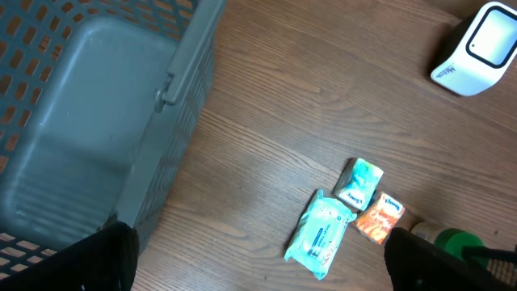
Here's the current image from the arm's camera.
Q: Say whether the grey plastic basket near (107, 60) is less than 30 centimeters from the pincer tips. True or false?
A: false
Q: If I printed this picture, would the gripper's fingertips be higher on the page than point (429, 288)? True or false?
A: true
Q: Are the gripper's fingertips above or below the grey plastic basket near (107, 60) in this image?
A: below
